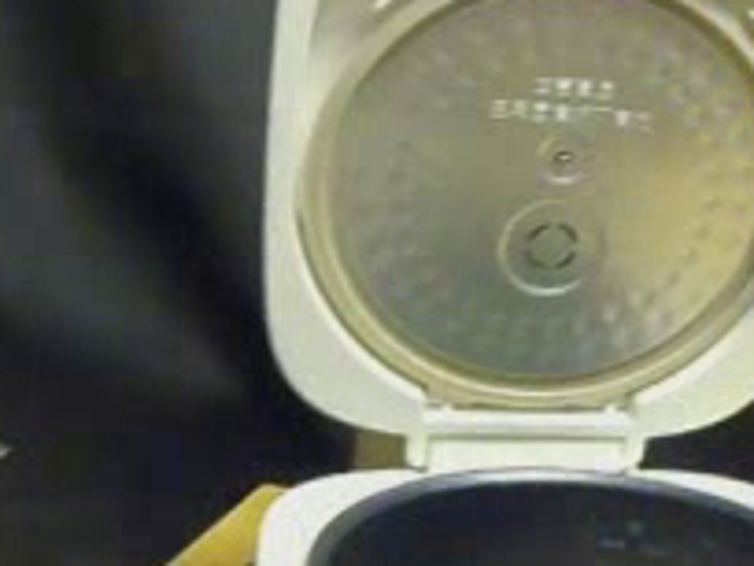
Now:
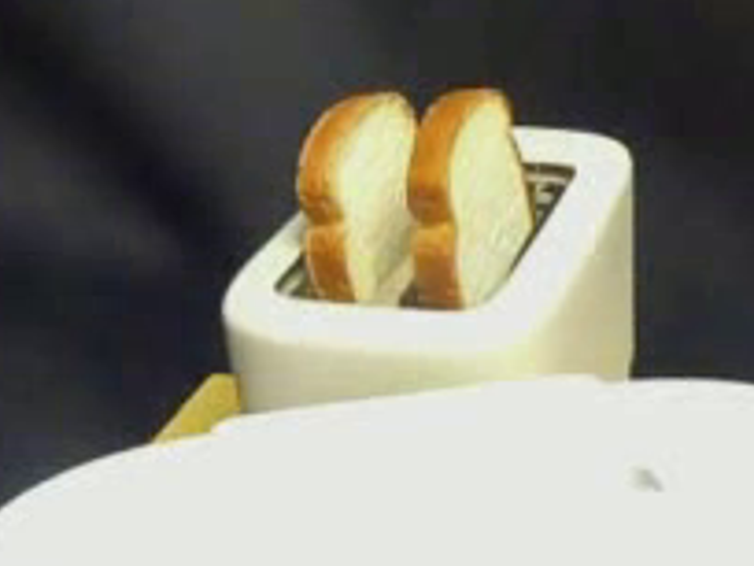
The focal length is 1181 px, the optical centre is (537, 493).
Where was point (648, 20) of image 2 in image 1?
hidden
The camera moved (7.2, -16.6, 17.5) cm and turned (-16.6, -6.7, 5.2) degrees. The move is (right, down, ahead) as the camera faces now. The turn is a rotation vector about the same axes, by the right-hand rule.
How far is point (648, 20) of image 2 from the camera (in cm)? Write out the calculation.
Same point in image 1: hidden, so can't triangulate
Depth: about 53.7 cm
